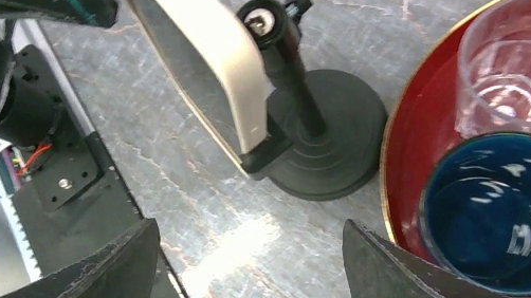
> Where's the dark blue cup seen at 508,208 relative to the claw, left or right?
right
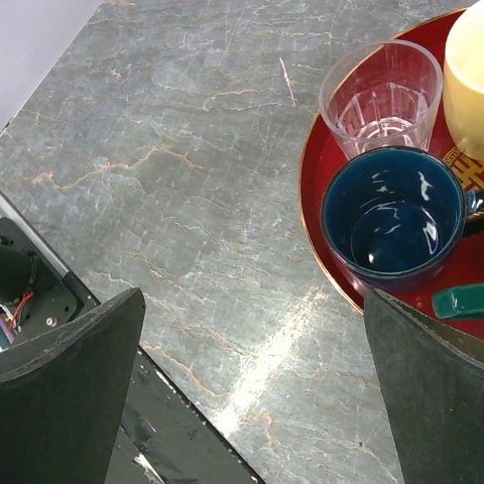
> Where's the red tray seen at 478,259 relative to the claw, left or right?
right
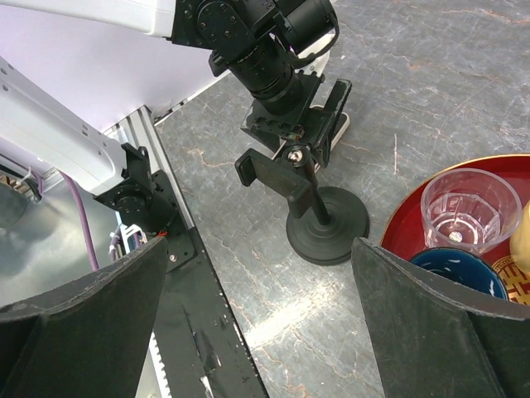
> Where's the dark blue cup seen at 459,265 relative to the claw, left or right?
right
